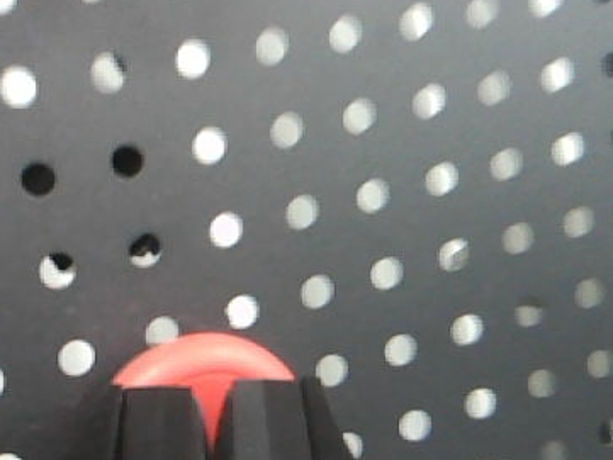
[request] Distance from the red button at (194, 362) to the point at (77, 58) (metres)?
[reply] Roughly 0.057 m.
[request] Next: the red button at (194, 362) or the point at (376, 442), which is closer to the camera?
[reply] The red button at (194, 362), I think.
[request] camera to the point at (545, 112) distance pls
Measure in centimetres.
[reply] The depth is 18.7 cm.
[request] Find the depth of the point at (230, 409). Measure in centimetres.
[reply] Depth: 10.3 cm.
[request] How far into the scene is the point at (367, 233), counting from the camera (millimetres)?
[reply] The camera is 170 mm from the point at (367, 233).
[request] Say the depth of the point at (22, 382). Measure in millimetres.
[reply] It's about 143 mm away.
